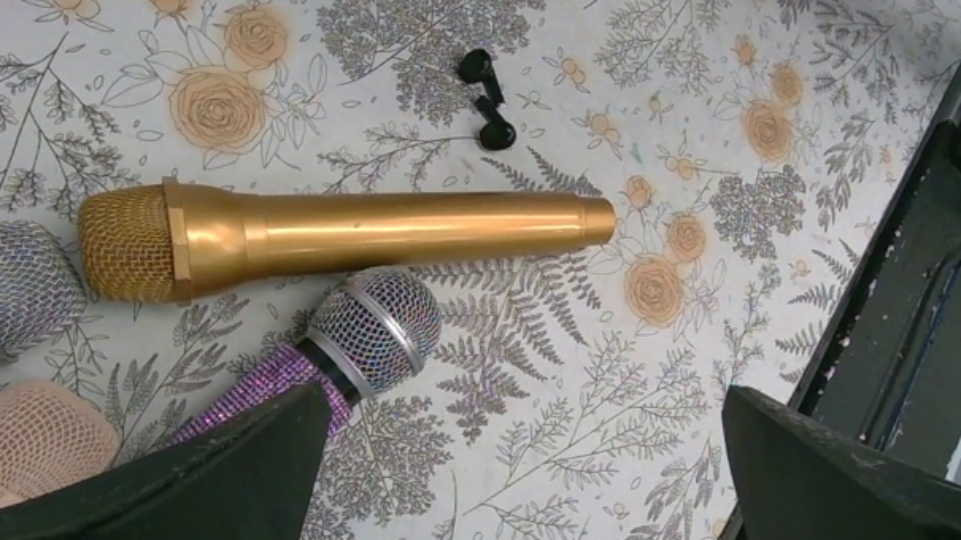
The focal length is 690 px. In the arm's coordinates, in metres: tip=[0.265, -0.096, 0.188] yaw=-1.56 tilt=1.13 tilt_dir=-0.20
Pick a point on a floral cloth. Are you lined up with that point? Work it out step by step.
Floral cloth: at (89, 59)
Spot straight below the gripper: (368, 433)
Gap right in the image ≈ -0.126 m
Gap up in the image ≈ 0.152 m
Image right, in the arm's axes = (cos(yaw), sin(yaw)) = (cos(-1.56), sin(-1.56)) = (0.011, -1.000)
Image up, in the arm's axes = (-sin(yaw), cos(yaw)) = (1.000, 0.011)
Move = gap right * image right + gap up * image up = -0.126 * (0.011, -1.000) + 0.152 * (1.000, 0.011) = (0.151, 0.128) m
Goal = tip + move = (0.265, -0.096) + (0.151, 0.128) = (0.416, 0.032) m
Length of the move = sqrt(0.151^2 + 0.128^2) = 0.198 m
Lined up (within 0.02 m)? 0.198 >= 0.02, so no
